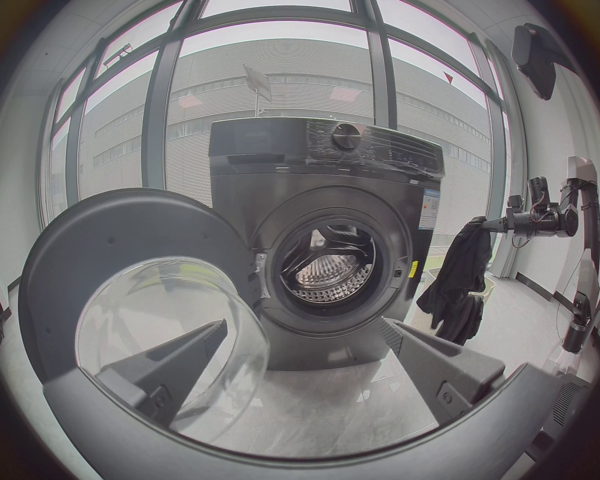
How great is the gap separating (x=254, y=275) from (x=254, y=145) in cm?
27.8

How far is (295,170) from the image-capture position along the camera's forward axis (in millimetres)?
323

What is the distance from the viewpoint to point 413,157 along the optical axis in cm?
31.5

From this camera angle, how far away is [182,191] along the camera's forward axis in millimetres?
938

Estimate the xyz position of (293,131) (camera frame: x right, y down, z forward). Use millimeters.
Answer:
(-12, -223, 297)

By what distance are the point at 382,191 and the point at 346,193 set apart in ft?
0.291

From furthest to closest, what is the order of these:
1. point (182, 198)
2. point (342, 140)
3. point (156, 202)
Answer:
point (342, 140) → point (182, 198) → point (156, 202)

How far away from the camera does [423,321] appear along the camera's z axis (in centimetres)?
64.1

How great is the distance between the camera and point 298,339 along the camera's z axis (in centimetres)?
48.0

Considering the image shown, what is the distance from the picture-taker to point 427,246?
401 millimetres

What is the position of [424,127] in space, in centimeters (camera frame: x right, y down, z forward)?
(90.2, -81.4, 84.1)

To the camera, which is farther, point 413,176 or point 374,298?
point 374,298

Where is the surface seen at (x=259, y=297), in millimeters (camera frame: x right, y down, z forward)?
(-95, 139, 372)

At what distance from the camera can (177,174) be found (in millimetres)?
895

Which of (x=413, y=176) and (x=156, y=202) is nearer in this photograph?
(x=156, y=202)

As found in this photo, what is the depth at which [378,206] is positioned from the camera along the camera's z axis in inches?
14.20

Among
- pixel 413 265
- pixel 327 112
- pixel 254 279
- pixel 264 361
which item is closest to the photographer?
pixel 264 361

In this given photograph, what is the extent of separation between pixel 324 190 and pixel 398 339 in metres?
0.316

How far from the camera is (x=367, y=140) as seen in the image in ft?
1.005

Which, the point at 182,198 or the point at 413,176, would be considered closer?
the point at 182,198

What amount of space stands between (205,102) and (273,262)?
114.6cm

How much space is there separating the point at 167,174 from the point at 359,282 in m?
1.316

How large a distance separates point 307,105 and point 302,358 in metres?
1.280
